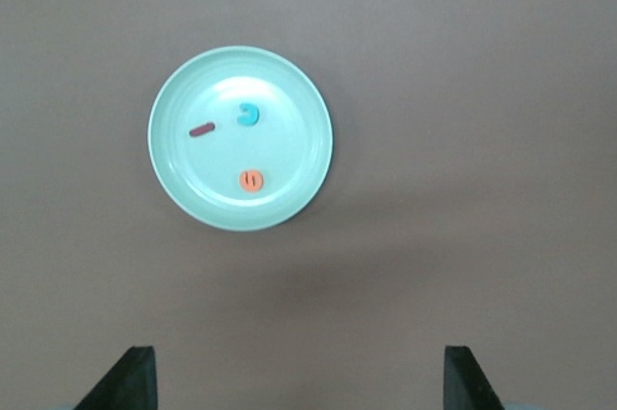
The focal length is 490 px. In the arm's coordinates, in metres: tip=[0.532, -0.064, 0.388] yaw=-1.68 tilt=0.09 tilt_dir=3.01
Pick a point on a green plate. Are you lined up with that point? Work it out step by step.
Green plate: pixel (290, 78)
Where the gripper would land: (323, 167)
Gap right in the image ≈ -0.034 m
Gap up in the image ≈ 0.097 m
Image right, in the arm's axes = (cos(yaw), sin(yaw)) = (cos(-1.68), sin(-1.68)) = (-0.109, -0.994)
Image up, in the arm's axes = (-sin(yaw), cos(yaw)) = (0.994, -0.109)
Move = gap right × image right + gap up × image up = -0.034 × (-0.109, -0.994) + 0.097 × (0.994, -0.109) = (0.100, 0.023) m
Target = tip + move = (0.532, -0.064) + (0.100, 0.023) = (0.632, -0.041) m
Distance to move = √(0.100² + 0.023²) = 0.103 m
Lined up (within 0.02 m)? 0.103 ≥ 0.02, so no
